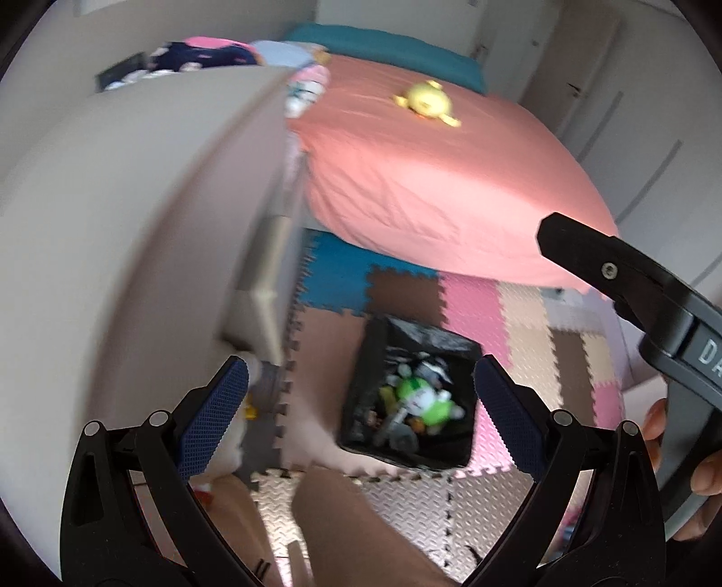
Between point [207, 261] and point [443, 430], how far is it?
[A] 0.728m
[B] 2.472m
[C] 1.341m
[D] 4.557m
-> A
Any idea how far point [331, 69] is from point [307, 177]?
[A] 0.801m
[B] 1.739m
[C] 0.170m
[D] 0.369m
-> A
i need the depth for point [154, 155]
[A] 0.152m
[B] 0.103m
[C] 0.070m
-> A
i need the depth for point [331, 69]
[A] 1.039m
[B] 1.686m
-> A
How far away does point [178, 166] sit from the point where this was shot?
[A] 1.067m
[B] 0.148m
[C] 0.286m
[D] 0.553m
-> B
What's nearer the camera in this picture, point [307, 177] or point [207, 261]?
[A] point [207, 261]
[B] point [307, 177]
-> A
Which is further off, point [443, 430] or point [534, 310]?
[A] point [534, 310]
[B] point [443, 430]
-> A
